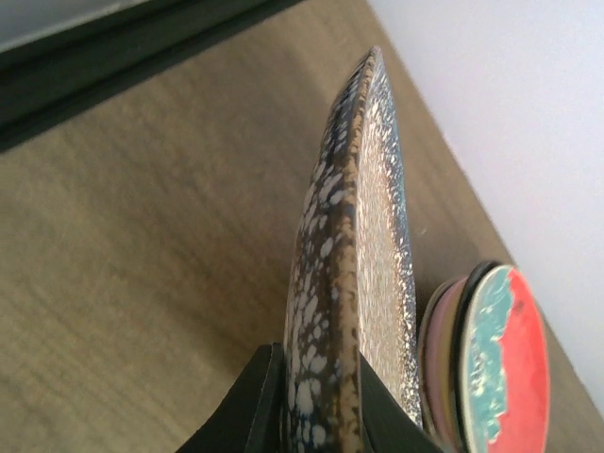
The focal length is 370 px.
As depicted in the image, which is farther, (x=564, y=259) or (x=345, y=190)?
(x=564, y=259)

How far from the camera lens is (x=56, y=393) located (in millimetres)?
184

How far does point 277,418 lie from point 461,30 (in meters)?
0.51

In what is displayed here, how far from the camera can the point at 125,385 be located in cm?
20.4

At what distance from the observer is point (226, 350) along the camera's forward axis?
0.25 m

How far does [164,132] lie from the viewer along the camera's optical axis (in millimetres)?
250

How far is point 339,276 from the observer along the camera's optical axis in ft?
0.22

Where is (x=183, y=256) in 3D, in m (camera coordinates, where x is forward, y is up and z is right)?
(0.241, -0.017, -0.080)

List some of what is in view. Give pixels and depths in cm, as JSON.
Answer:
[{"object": "plate", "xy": [349, 274], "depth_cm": 6.7}]

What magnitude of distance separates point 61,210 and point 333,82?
27.8 cm

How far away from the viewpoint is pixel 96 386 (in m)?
0.20

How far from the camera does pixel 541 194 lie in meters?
0.53

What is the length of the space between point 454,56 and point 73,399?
0.52 m

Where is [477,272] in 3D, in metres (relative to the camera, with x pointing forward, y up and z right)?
(0.353, -0.041, 0.164)

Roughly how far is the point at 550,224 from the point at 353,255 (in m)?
0.60

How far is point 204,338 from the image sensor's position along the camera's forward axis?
23.8cm

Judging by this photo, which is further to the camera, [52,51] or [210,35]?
[210,35]

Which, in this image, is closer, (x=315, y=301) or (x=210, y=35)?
(x=315, y=301)
